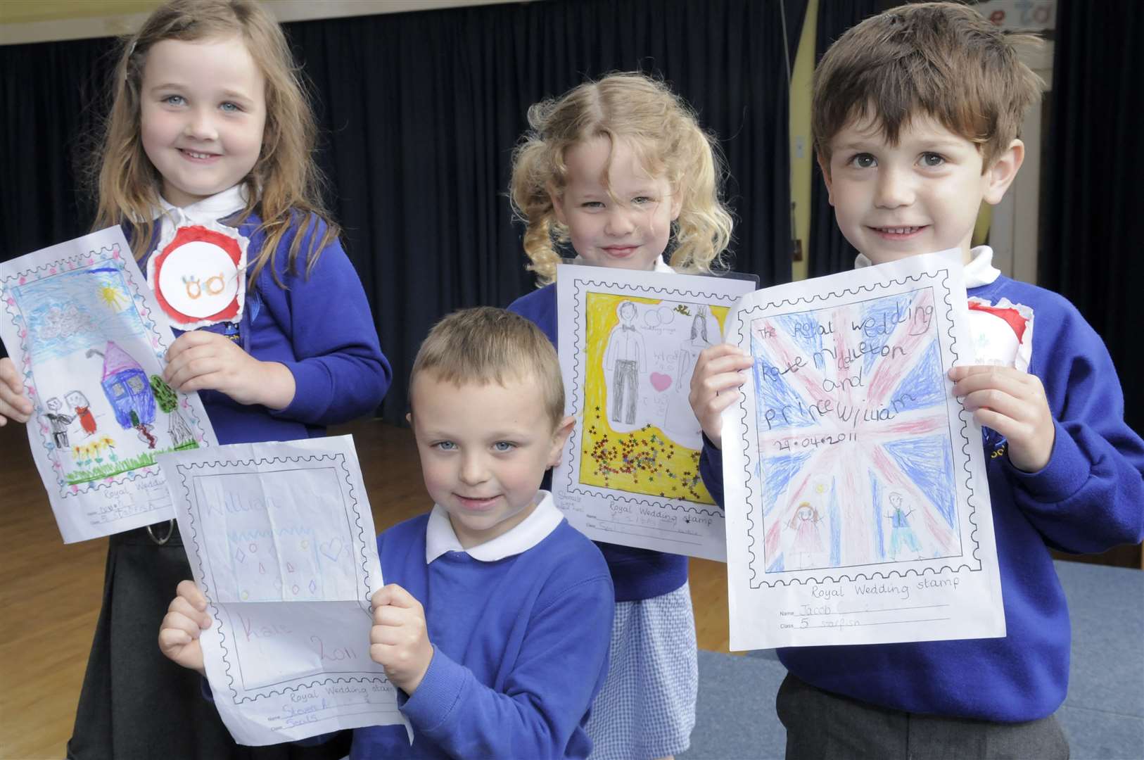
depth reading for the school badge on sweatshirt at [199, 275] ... 4.8 ft.
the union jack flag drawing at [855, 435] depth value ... 3.9 ft.
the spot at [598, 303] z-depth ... 4.9 ft.
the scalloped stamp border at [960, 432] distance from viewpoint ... 3.8 ft.
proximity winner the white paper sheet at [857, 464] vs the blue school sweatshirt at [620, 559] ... The white paper sheet.
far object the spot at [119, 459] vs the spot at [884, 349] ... The spot at [119, 459].
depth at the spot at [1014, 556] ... 4.0 ft.
